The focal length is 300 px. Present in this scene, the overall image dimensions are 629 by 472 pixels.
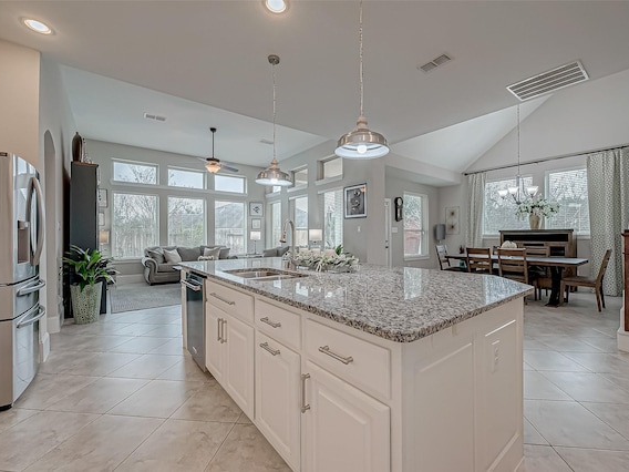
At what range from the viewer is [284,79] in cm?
330

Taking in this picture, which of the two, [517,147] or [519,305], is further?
[517,147]

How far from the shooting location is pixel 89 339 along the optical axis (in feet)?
11.5

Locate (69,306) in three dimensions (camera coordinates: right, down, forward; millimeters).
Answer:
(-3491, 1004, 4421)

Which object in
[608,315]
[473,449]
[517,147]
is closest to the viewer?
[473,449]

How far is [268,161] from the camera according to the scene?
29.4ft

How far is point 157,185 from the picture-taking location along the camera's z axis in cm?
805

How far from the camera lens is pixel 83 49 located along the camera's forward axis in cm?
283

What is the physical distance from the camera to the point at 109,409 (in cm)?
212

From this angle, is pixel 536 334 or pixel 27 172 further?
pixel 536 334

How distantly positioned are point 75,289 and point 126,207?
420cm

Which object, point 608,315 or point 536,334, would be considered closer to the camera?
point 536,334

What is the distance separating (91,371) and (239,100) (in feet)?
10.7

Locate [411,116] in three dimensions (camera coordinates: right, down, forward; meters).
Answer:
(1.40, -1.71, 4.22)

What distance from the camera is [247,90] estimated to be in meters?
3.55

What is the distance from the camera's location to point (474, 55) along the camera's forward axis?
2.77 meters

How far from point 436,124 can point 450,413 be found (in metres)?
4.37

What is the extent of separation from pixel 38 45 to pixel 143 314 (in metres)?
3.39

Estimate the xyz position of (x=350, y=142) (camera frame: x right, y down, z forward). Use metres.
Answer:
(0.25, -0.64, 2.05)

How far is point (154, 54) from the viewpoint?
9.43 ft

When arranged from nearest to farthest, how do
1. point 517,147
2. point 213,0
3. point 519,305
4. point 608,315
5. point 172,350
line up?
1. point 519,305
2. point 213,0
3. point 172,350
4. point 608,315
5. point 517,147

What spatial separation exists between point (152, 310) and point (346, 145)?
166 inches

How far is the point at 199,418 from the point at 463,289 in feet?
6.03
